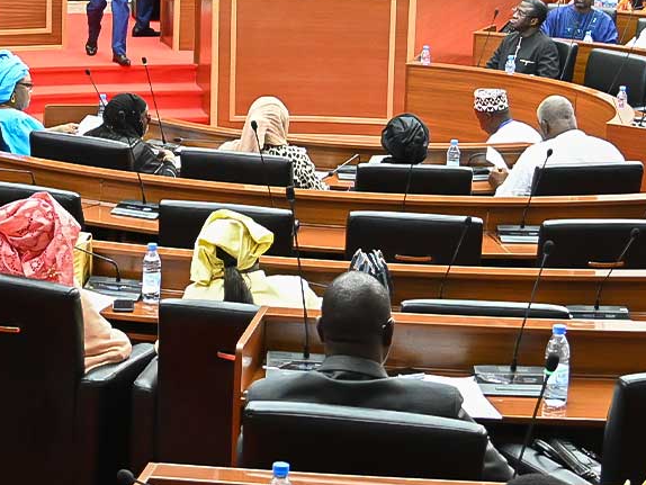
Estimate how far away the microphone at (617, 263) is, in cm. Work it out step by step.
Edge pixels: (639, 229), (575, 318)
Physical size parallel to the image plane ~ 32.9 cm
Size in the image = sqrt((639 - 575)**2 + (318 - 229)**2) = 110 px
Focal length ~ 1740 px
Distance = focal length * physical size / size in the image = 1740 * 32.9 / 110 = 520.4 cm
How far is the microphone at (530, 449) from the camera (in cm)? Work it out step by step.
Edge pixels: (567, 355), (518, 469)
Physical size parallel to the image plane ~ 31.5 cm
Size in the image = sqrt((567 - 518)**2 + (469 - 355)**2) = 124 px
Distance = focal length * physical size / size in the image = 1740 * 31.5 / 124 = 442.0 cm
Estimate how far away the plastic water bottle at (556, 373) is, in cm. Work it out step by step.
Edge pixels: (560, 323), (554, 412)
Physical size parallel to the image plane ~ 22.6 cm
Size in the image = sqrt((560 - 554)**2 + (412 - 323)**2) = 89 px
Distance = focal length * physical size / size in the image = 1740 * 22.6 / 89 = 441.8 cm
